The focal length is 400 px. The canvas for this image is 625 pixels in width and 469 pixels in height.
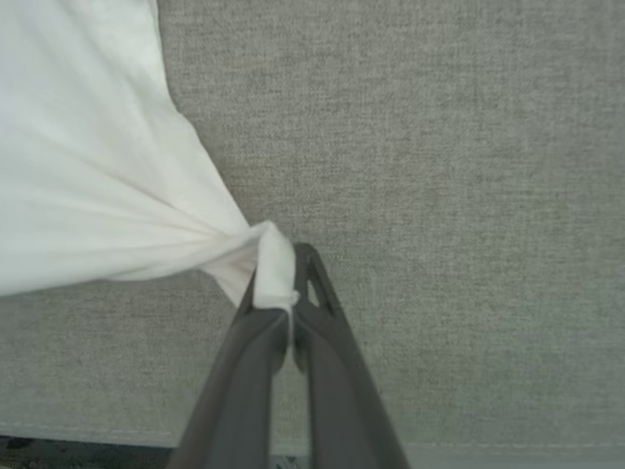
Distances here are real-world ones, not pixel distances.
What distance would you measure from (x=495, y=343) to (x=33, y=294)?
15.2 cm

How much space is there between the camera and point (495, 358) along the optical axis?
0.136 meters

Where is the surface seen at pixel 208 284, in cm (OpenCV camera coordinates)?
(-3.4, 1.6, 12.8)

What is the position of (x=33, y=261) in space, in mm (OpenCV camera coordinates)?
(-85, 8, 115)

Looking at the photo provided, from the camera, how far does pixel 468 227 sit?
12.8cm

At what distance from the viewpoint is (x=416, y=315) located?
0.433 ft

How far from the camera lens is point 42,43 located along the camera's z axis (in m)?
0.108

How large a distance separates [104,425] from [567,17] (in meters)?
0.198

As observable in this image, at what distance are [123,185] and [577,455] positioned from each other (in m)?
0.172

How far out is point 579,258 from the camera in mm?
131

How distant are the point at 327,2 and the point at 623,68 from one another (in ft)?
0.296

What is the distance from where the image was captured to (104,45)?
0.112m

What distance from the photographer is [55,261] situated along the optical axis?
115 mm

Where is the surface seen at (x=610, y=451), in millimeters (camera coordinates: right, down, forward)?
(99, 72, 143)

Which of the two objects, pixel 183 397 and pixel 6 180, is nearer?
pixel 6 180

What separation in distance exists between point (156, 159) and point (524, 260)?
0.117 m

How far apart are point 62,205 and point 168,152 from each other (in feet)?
0.120

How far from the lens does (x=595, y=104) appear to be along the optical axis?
0.124 metres

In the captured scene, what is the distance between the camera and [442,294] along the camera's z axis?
0.430 feet

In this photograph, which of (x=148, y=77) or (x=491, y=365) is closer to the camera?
(x=148, y=77)

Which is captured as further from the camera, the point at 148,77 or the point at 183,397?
the point at 183,397
